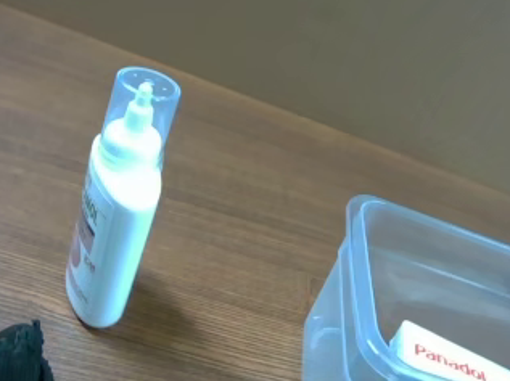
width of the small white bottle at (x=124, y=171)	3.5 centimetres
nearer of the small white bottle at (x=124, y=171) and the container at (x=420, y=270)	the small white bottle
